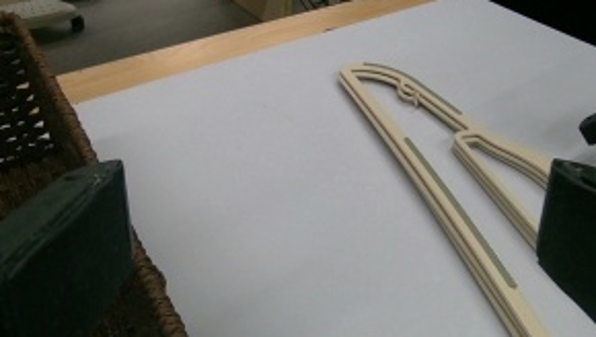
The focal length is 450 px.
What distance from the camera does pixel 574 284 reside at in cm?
8.6

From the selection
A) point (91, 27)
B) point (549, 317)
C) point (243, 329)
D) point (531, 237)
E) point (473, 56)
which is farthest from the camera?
point (91, 27)

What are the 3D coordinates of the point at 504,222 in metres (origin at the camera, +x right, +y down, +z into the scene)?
(0.154, 0.040, 0.337)

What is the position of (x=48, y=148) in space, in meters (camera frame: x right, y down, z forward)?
(-0.197, -0.015, 0.344)

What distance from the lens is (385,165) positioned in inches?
14.78

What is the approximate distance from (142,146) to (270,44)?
253 millimetres

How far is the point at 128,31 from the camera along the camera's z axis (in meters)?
1.742

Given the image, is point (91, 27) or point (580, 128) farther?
point (91, 27)

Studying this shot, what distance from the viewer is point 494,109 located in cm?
45.1

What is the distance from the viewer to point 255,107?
424 mm

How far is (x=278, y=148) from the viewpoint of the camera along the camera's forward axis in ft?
1.253

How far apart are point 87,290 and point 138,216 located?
25.2cm

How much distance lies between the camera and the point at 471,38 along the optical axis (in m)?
0.571

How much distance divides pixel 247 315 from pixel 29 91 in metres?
0.223

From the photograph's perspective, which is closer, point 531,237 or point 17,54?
point 17,54

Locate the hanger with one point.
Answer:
[457, 214]

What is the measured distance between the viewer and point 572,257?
3.37 inches

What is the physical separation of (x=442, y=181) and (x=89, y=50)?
160.0 centimetres
